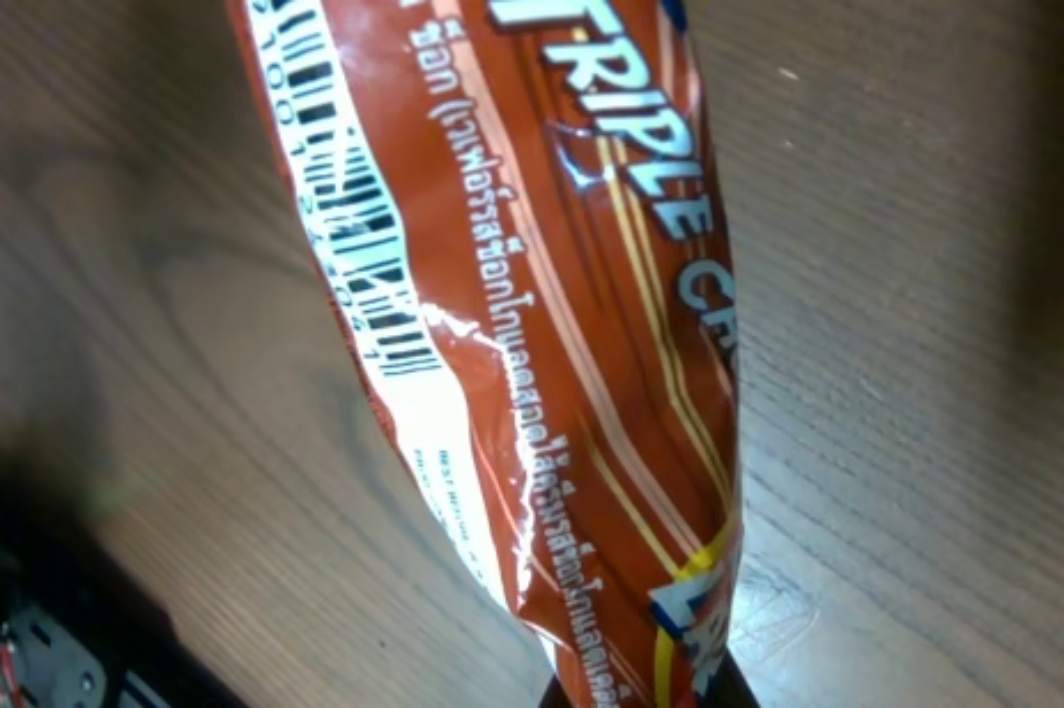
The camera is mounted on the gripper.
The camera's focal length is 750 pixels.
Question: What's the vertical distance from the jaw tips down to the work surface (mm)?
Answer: 133

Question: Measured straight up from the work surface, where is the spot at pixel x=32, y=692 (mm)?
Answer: 31

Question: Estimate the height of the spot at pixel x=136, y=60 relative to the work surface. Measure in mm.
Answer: 0

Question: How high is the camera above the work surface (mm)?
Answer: 212

